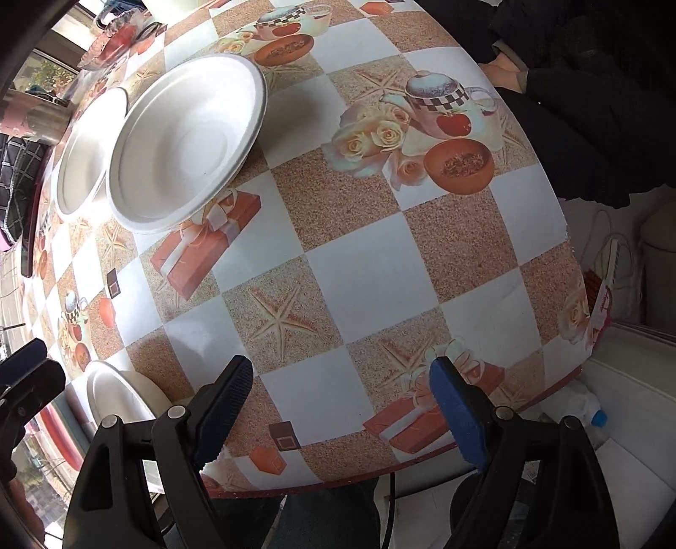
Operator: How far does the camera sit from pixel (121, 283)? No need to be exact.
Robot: approximately 21 cm
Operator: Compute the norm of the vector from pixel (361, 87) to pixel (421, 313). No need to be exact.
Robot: approximately 19 cm
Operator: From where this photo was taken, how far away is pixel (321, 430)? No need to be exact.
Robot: approximately 19 cm
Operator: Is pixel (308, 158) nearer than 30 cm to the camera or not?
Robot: yes
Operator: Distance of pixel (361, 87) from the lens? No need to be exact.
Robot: approximately 17 cm
